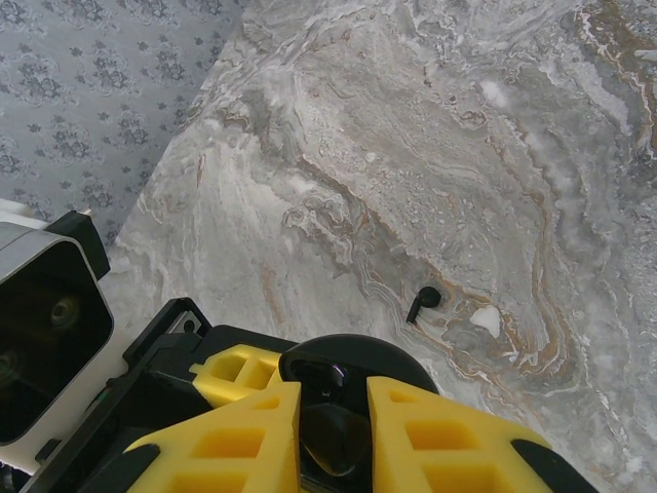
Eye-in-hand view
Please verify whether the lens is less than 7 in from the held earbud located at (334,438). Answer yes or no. yes
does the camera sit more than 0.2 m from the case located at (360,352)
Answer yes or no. no
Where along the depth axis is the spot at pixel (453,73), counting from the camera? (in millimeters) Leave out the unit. 346
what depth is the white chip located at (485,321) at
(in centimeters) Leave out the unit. 27.3
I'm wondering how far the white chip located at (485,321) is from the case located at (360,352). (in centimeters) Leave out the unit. 19.2
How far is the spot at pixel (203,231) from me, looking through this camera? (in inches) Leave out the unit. 19.2
